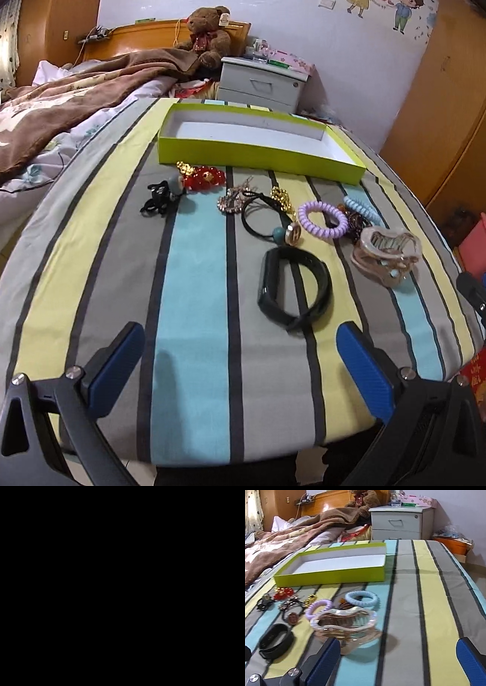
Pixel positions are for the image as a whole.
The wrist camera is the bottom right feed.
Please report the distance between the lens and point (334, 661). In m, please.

0.098

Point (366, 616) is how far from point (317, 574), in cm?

18.0

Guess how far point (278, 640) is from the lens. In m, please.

0.217

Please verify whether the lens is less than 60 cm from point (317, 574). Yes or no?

Yes

